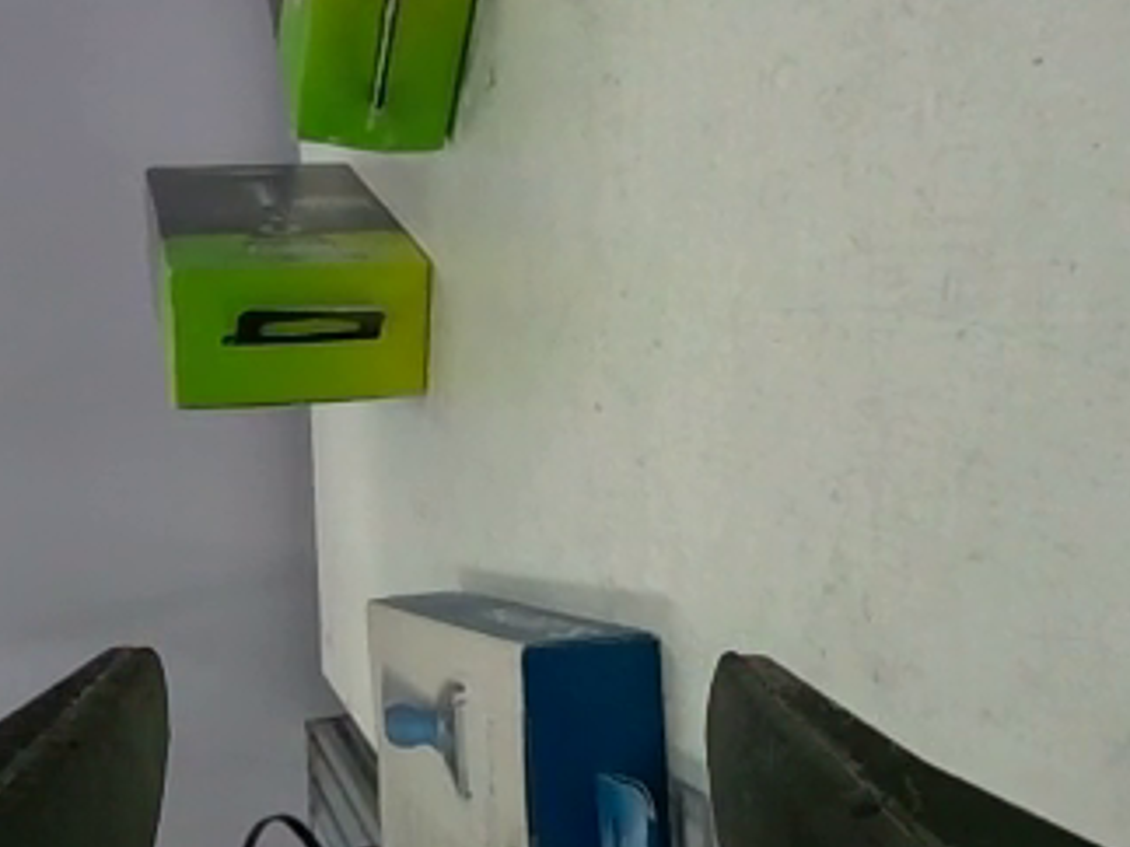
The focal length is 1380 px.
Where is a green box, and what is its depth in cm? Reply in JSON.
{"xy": [292, 285], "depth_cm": 50.5}
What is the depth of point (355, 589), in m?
0.72
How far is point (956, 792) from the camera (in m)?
0.10
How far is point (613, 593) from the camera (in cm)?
34.9
